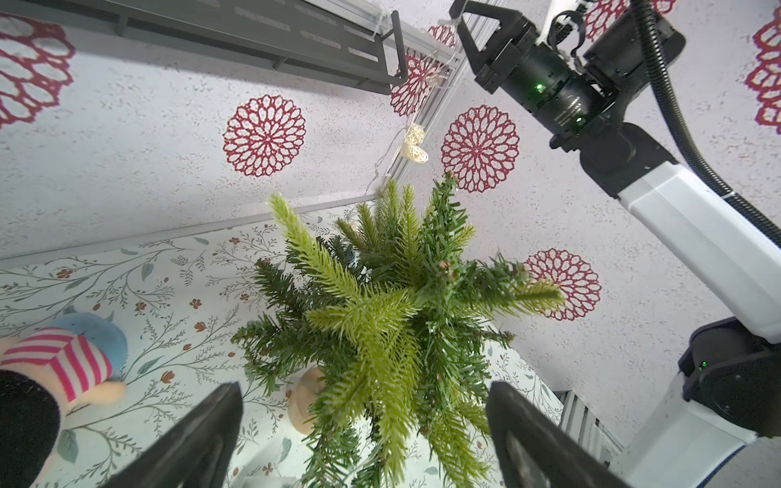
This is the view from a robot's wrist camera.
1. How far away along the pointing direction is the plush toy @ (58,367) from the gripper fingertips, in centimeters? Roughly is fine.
13 centimeters
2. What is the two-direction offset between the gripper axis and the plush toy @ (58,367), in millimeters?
321 millimeters to the left; 146 millimeters down
